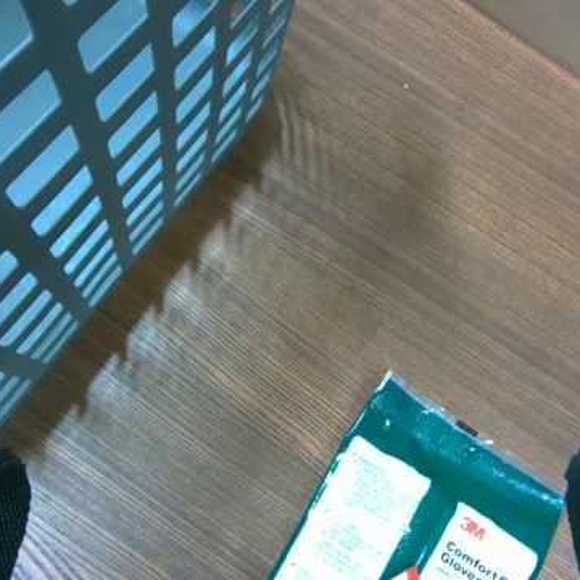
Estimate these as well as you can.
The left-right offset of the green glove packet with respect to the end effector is 72 millimetres right.
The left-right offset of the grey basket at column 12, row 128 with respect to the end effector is 71 millimetres left.
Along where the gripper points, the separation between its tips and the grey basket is 61 millimetres.
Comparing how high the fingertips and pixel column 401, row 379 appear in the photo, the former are lower.
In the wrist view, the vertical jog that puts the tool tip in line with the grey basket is 52 millimetres up.
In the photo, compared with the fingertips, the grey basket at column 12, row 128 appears higher.
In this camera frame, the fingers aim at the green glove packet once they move down.
